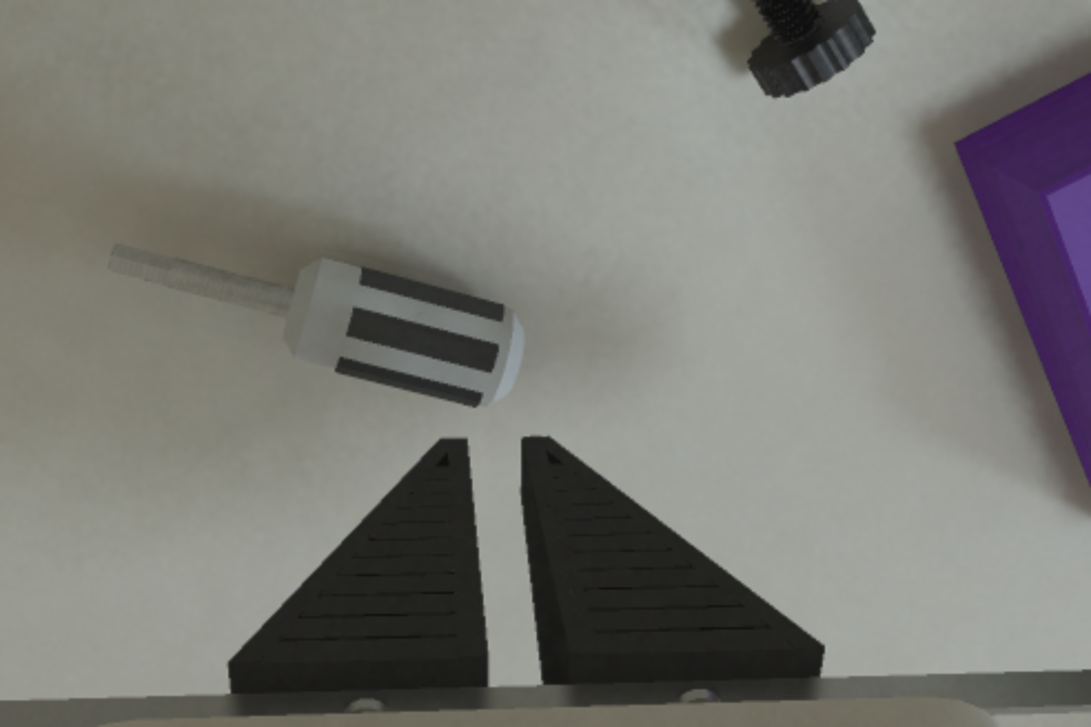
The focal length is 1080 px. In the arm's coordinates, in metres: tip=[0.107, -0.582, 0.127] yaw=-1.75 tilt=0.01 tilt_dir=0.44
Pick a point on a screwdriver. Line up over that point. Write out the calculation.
Screwdriver: at (366, 324)
Spot straight below the gripper: (484, 374)
Offset right in the image ≈ -0.020 m
Offset up in the image ≈ 0.020 m
Image right, in the arm's axes = (cos(yaw), sin(yaw)) = (cos(-1.75), sin(-1.75)) = (-0.178, -0.984)
Image up, in the arm's axes = (-sin(yaw), cos(yaw)) = (0.984, -0.178)
Move = offset right × image right + offset up × image up = -0.020 × (-0.178, -0.984) + 0.020 × (0.984, -0.178) = (0.023, 0.016) m
Target = tip + move = (0.107, -0.582) + (0.023, 0.016) = (0.130, -0.566) m
Distance to move = √(0.023² + 0.016²) = 0.028 m
Lined up before moving (within 0.02 m)? 0.028 ≥ 0.02, so no
